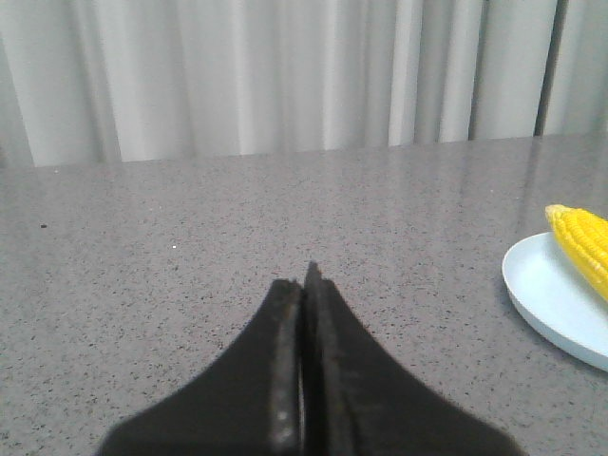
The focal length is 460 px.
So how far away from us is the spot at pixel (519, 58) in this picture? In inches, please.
The camera is 28.3 inches from the spot at pixel (519, 58).
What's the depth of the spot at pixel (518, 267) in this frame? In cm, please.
Somewhere near 39.6 centimeters.
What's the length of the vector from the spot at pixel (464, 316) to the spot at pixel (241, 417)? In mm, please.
About 329 millimeters.
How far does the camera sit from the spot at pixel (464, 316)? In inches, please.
Around 14.1 inches.
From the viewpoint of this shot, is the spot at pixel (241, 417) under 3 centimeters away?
No
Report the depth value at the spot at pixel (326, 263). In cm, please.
43.2 centimeters or so.
